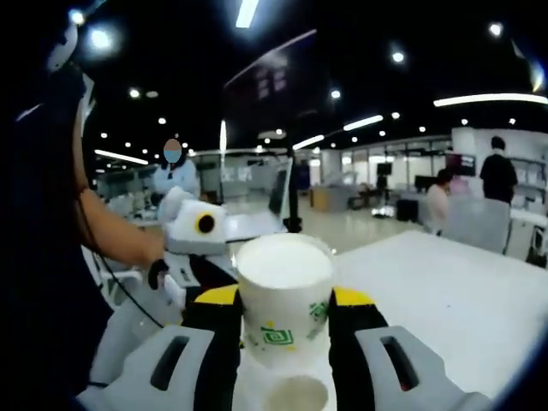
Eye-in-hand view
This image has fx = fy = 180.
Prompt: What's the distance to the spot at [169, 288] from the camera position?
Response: From where the picture was taken, the spot at [169, 288] is about 0.16 meters away.

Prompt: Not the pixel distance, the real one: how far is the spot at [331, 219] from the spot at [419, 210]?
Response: The actual distance between the spot at [331, 219] and the spot at [419, 210] is close to 2.32 meters.

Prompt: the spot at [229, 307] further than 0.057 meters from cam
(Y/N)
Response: Y

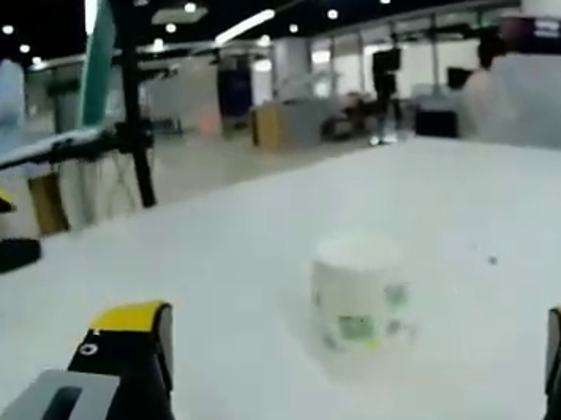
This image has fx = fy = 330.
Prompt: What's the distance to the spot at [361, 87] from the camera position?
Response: From where the picture was taken, the spot at [361, 87] is about 5.29 meters away.

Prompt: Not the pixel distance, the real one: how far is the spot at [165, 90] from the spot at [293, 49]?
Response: The actual distance between the spot at [165, 90] and the spot at [293, 49] is close to 2.48 meters.

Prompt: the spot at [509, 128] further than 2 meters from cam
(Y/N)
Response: N

